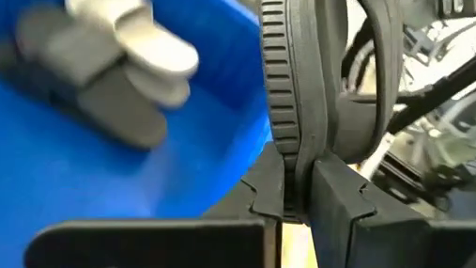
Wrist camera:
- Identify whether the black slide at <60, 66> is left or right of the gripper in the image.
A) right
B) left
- B)
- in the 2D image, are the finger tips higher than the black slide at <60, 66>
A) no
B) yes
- A)
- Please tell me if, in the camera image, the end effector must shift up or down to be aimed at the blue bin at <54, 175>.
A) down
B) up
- A)
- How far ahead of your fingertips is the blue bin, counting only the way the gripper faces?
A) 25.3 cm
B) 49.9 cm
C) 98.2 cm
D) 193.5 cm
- A)
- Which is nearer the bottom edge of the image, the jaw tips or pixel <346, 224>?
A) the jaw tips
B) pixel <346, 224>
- B)
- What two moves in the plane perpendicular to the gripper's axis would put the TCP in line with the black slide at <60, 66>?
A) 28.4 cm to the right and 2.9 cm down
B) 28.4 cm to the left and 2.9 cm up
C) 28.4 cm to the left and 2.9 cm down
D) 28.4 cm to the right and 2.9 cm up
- C)
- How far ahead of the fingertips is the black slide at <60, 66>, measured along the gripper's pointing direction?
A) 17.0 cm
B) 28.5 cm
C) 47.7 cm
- B)
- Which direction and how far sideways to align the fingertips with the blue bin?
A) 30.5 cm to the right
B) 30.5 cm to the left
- B)
